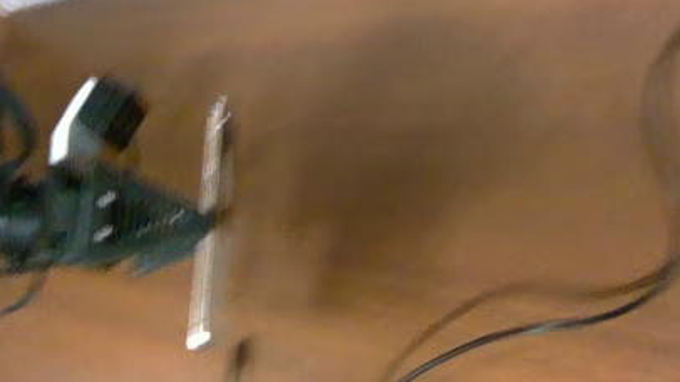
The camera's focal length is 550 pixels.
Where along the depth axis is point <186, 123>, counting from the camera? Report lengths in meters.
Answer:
0.610 m
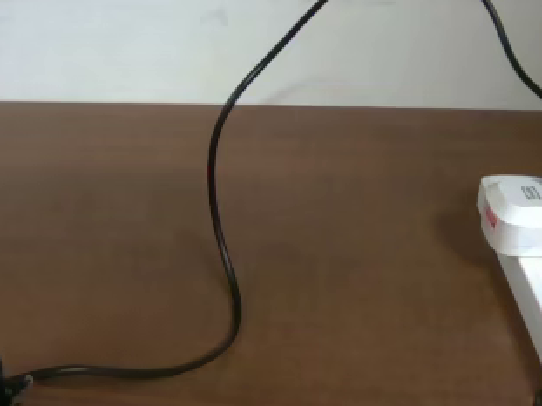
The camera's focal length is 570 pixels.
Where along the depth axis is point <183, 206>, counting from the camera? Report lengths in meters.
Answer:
0.453 m
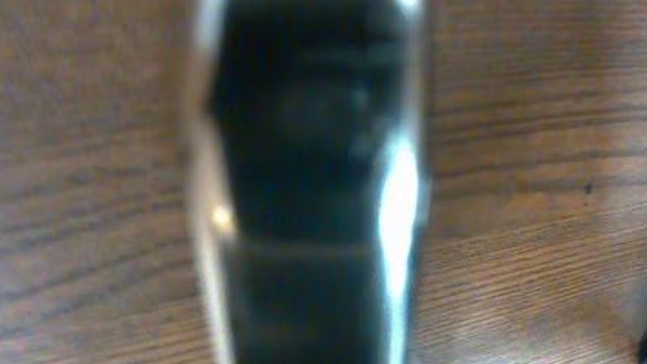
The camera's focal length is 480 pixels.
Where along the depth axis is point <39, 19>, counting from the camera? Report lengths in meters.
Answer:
0.086 m
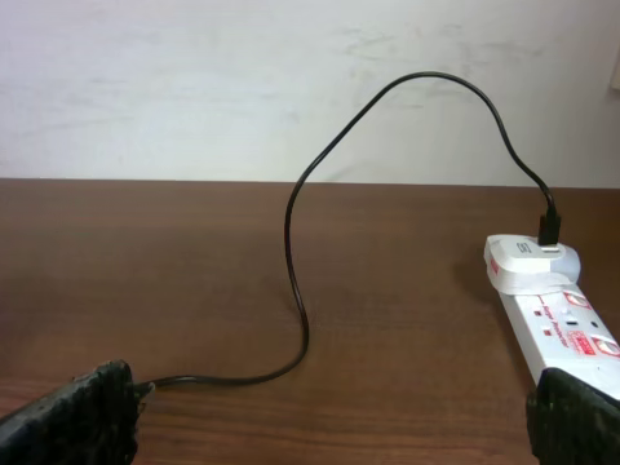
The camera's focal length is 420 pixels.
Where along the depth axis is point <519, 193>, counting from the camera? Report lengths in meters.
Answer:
0.579 m
